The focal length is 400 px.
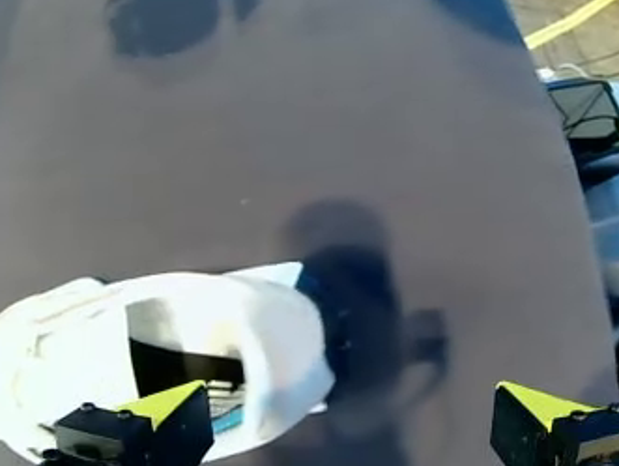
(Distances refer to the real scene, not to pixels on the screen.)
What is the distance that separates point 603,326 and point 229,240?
11.06 inches

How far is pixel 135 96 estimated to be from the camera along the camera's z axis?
27.8cm

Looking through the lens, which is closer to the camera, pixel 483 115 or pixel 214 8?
pixel 483 115

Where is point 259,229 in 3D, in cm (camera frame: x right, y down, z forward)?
(-3.3, -0.2, 25.7)

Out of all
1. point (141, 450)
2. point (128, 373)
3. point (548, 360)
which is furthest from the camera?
point (548, 360)

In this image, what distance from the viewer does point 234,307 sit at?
146mm

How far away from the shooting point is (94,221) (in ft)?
0.864

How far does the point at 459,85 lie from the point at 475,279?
0.145 m

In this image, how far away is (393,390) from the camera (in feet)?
0.773

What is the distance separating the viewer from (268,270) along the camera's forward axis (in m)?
0.244

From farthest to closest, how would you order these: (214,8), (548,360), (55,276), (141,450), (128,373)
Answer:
(214,8), (55,276), (548,360), (128,373), (141,450)

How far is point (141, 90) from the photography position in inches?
10.99

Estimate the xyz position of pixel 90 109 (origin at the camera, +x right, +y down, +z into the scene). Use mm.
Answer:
(-183, -101, 279)

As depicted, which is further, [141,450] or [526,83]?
[526,83]

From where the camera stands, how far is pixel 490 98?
0.264 metres

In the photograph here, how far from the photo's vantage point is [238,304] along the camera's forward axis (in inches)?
5.79

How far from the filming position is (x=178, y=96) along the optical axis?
0.905ft

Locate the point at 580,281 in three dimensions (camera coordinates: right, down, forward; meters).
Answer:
(0.197, 0.036, 0.239)

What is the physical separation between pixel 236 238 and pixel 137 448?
0.640 feet

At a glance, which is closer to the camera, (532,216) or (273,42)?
(532,216)

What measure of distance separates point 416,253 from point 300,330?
123 mm

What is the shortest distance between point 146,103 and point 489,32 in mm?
281

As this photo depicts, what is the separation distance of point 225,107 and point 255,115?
0.078ft
